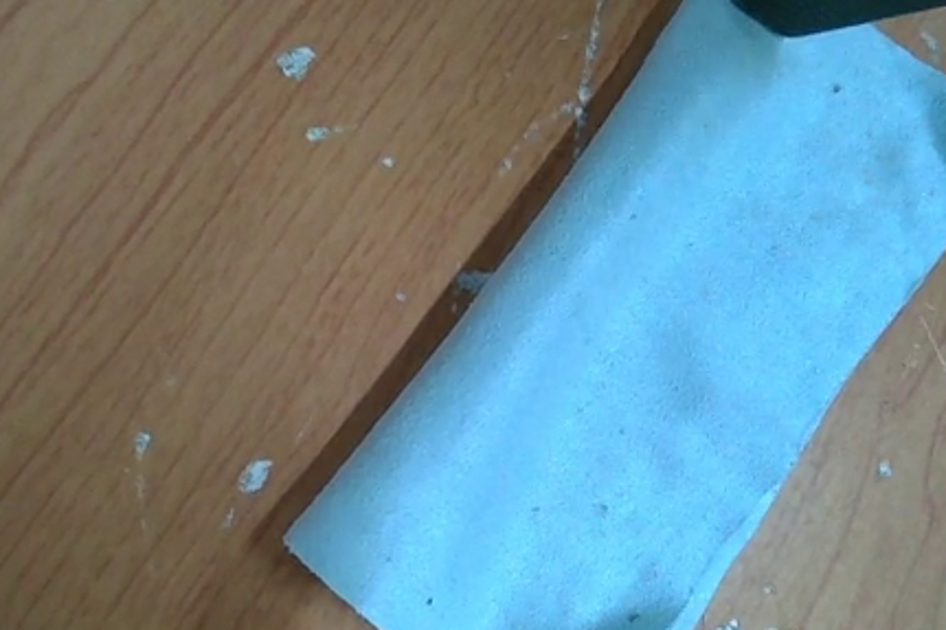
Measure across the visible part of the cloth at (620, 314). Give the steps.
Physical size ≈ 6.2 cm
Edges: (522, 241), (801, 447)
Size in the image = √((801 − 522)² + (447 − 241)²) = 347 px
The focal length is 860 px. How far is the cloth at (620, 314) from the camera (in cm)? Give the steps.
Distance = focal length × physical size / size in the image = 860 × 6.2 / 347 = 15.4 cm
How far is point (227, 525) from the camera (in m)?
0.135
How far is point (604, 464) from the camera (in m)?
0.145
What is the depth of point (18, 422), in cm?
13.1
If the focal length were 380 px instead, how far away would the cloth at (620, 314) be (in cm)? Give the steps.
Distance = focal length × physical size / size in the image = 380 × 6.2 / 347 = 6.8 cm
